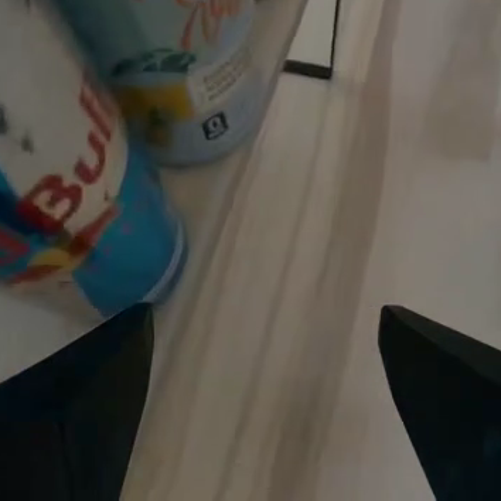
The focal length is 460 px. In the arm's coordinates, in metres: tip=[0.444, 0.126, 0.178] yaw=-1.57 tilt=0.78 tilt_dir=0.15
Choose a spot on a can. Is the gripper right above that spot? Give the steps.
Can: at (2, 166)
Where the gripper would land: (298, 405)
Offset right in the picture ≈ -0.036 m
Offset up in the picture ≈ 0.010 m
Picture right, in the arm's axes = (cos(yaw), sin(yaw)) = (cos(-1.57), sin(-1.57)) = (0.001, -1.000)
Picture up, in the arm's axes = (-sin(yaw), cos(yaw)) = (1.000, 0.001)
Move = offset right × picture right + offset up × picture up = -0.036 × (0.001, -1.000) + 0.010 × (1.000, 0.001) = (0.010, 0.036) m
Goal = tip + move = (0.444, 0.126) + (0.010, 0.036) = (0.454, 0.162) m
Distance to move = √(0.010² + 0.036²) = 0.037 m
Lined up (within 0.02 m)? 0.037 ≥ 0.02, so no
